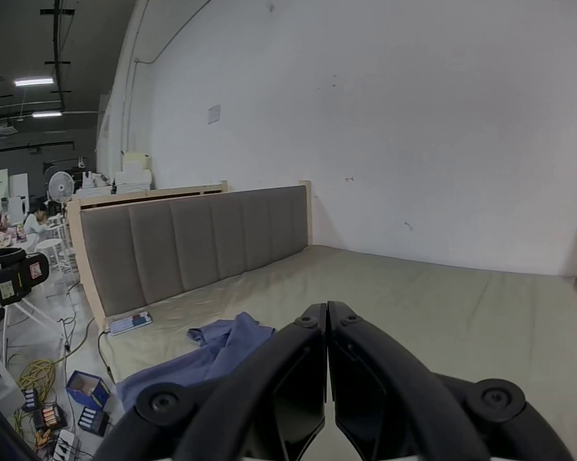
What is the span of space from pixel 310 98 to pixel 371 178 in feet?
2.079

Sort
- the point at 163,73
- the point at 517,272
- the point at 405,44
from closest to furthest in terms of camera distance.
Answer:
the point at 517,272, the point at 405,44, the point at 163,73

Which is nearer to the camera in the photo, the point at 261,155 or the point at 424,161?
the point at 424,161

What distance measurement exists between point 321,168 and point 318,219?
306mm

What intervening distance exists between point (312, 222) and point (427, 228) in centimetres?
69.1

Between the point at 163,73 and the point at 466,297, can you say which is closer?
the point at 466,297

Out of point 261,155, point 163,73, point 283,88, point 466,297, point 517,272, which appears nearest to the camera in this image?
point 466,297

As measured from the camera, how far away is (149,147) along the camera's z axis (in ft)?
11.392

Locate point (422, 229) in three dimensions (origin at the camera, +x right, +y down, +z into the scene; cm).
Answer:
(63.8, 0.5, 99.7)

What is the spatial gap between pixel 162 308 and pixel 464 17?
70.82 inches

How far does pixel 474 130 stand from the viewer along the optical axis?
72.8 cm

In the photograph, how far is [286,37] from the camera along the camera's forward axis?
1280 mm

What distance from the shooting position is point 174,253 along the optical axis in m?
0.821

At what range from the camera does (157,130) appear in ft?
10.194

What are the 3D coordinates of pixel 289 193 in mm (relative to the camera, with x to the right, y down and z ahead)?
(4, -199, 1249)

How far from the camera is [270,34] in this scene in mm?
1369

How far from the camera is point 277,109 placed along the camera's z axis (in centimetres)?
144.7

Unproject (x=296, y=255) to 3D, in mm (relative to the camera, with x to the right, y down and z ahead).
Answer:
(44, 132, 1261)

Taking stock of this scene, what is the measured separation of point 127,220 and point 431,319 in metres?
1.003

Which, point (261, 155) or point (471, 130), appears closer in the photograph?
point (471, 130)

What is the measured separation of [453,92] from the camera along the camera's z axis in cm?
73.7

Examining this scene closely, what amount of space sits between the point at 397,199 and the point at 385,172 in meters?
0.150

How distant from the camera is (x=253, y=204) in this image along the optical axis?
3.518 ft
